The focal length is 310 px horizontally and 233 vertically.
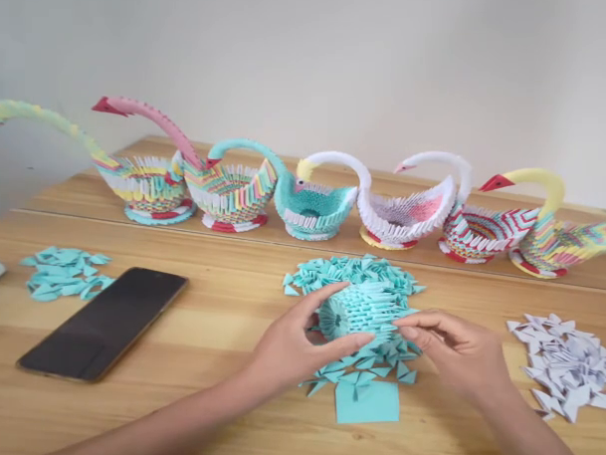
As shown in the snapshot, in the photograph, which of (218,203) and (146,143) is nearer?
(218,203)

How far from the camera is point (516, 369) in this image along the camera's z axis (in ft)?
1.036

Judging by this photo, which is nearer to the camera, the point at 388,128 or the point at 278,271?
the point at 278,271

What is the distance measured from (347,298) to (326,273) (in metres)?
0.153

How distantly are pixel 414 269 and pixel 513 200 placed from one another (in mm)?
322

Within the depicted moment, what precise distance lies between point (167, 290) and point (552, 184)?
21.09 inches

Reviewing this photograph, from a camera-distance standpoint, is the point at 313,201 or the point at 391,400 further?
the point at 313,201

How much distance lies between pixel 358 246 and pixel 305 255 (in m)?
0.092

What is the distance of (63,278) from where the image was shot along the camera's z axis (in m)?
0.412

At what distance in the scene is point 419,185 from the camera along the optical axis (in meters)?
0.681

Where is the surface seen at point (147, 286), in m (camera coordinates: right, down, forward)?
(-0.184, 0.097, 0.398)

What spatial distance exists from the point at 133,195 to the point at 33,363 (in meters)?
0.292

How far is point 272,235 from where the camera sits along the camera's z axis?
0.522m

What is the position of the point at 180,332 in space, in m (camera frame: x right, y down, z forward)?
(-0.134, 0.155, 0.351)

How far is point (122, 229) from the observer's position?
0.518 metres

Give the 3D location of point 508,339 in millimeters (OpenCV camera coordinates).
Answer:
(271, 195, 355)

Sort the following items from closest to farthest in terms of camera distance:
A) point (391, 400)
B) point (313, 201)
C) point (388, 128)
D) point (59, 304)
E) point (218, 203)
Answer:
point (391, 400) → point (59, 304) → point (218, 203) → point (313, 201) → point (388, 128)

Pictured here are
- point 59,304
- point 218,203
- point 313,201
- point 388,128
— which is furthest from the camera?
point 388,128

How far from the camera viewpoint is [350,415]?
0.267 metres

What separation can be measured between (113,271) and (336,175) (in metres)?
0.452

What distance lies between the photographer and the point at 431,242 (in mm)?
529

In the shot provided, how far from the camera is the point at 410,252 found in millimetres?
508

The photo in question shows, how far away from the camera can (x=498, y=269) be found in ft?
1.595
